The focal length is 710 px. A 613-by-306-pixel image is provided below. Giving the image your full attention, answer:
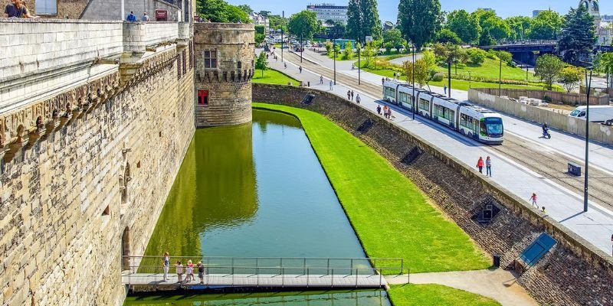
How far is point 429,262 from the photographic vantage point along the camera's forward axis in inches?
1214

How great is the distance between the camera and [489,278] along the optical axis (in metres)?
28.7

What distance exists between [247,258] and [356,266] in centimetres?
481

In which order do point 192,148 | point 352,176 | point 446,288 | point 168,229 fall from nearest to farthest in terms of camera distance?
point 446,288
point 168,229
point 352,176
point 192,148

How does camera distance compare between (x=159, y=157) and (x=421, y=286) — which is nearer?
(x=421, y=286)

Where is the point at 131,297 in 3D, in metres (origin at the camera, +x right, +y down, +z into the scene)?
(-6.73, 5.58, 27.39)

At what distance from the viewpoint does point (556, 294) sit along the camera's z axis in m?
25.8

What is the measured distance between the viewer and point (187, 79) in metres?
60.5

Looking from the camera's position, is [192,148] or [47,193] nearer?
[47,193]

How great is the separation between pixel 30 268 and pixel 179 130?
116ft

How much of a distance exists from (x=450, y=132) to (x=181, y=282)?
34.3m

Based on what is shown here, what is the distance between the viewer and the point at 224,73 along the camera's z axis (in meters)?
68.1

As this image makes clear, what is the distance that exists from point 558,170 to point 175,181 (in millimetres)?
23697

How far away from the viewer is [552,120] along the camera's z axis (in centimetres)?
5962

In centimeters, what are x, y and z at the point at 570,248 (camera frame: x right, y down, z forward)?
(985, 356, 2659)

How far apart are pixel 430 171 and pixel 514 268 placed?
49.1 feet

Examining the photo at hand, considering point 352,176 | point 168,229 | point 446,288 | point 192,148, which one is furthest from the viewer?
point 192,148

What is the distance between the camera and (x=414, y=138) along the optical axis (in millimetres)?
49969

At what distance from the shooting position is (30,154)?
16.4m

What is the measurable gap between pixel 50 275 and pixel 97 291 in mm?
5033

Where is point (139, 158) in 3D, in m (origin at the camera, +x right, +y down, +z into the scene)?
(-7.58, 0.26, 32.41)

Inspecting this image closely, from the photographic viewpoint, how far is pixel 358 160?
173 ft

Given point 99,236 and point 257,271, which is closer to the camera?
point 99,236
